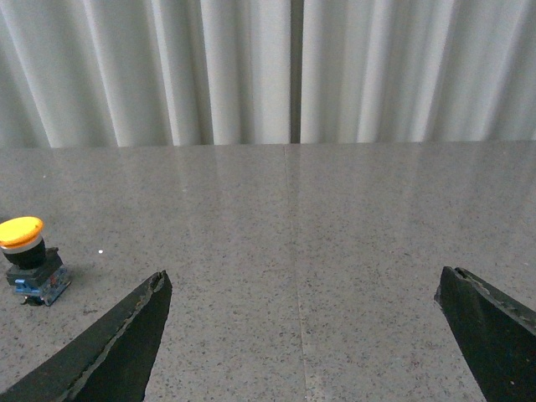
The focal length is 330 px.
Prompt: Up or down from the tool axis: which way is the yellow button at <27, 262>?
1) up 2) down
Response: 2

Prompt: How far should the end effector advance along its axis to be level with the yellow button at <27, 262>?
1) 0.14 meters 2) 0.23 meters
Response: 1

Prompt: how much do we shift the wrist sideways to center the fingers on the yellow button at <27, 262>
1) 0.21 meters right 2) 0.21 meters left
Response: 2

